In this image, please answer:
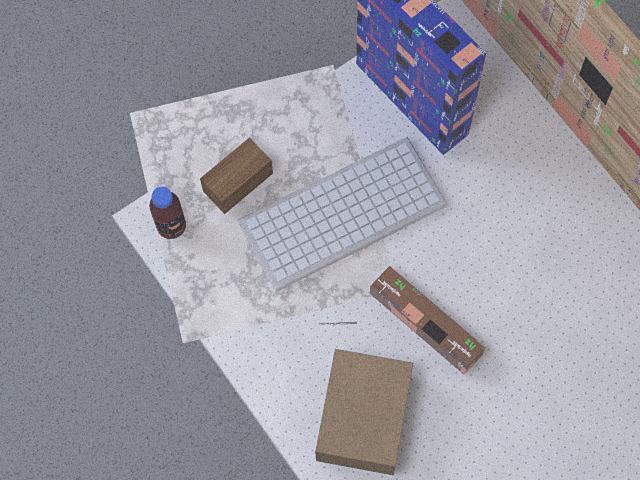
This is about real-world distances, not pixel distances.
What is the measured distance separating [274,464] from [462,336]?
811mm

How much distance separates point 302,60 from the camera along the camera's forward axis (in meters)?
3.100

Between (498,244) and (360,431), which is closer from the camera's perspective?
(360,431)

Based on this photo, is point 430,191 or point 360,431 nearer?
point 360,431

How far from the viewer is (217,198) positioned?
7.173ft

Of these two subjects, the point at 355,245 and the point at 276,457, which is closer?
the point at 355,245

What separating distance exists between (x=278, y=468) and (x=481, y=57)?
1.114 meters

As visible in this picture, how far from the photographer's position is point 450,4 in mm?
2347

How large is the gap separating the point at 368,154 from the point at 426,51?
0.282 metres

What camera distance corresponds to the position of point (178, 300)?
218.3cm

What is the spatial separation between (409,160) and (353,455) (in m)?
0.489

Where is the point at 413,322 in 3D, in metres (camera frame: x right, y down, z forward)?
(0.140, 0.123, 2.125)

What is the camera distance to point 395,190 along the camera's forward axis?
2220 millimetres

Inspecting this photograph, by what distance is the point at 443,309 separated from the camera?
2.173m

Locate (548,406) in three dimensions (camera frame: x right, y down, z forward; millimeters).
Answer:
(340, 248, 2121)

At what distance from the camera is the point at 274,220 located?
220.7cm

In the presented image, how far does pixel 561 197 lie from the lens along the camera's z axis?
223.2 cm
